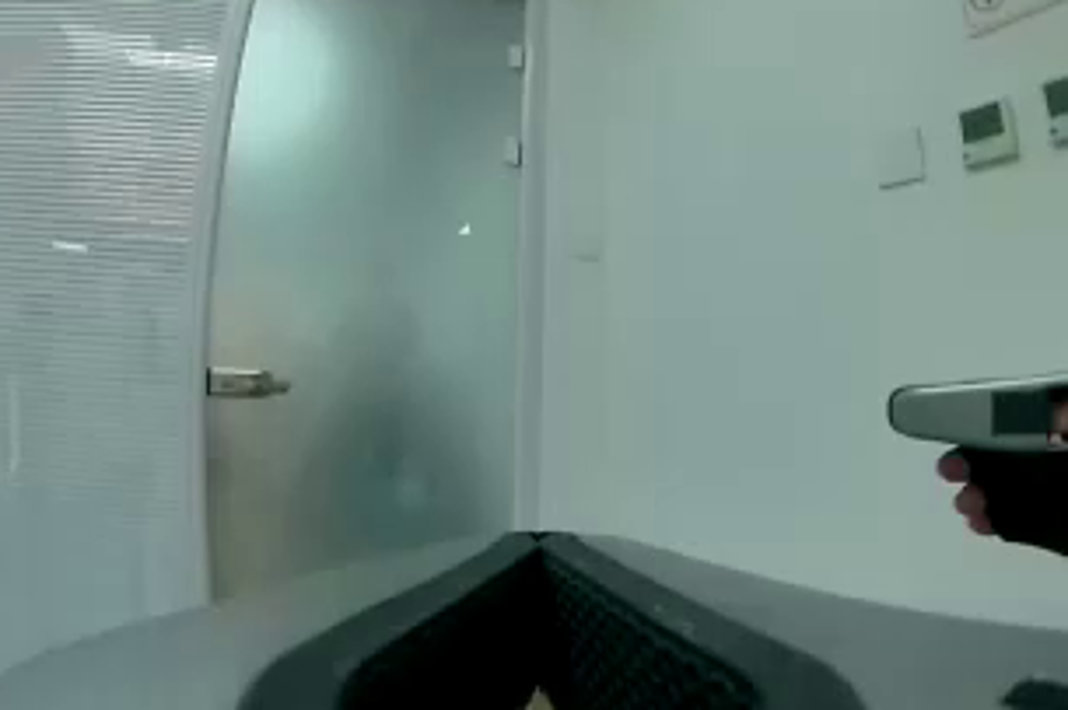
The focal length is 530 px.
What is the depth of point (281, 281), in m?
1.275
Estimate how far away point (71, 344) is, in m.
1.078
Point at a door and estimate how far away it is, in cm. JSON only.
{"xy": [393, 306], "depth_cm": 135.8}
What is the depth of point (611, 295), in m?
1.455
